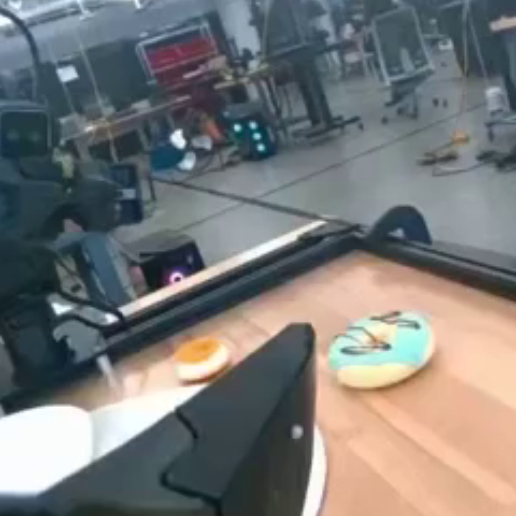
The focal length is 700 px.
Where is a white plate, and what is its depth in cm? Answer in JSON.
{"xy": [26, 450], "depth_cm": 56.6}
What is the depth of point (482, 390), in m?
0.472
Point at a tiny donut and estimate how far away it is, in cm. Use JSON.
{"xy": [203, 355], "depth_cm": 68.0}
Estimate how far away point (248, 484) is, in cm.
6.9
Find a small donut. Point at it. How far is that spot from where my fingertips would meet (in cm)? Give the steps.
Where the fingertips would meet: at (428, 376), depth ≈ 10.9 cm
Small donut: at (385, 345), depth ≈ 52.3 cm
Ahead = object depth - fingertip depth = 52.3 - 10.9 = 41.4 cm
Right of the fingertips ≈ 0.8 cm
Down from the fingertips ≈ 4.7 cm
Total distance = √(ahead² + right² + down²) = √(41.4² + 0.8² + 4.7²) = 41.7 cm
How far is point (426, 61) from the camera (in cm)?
486.5
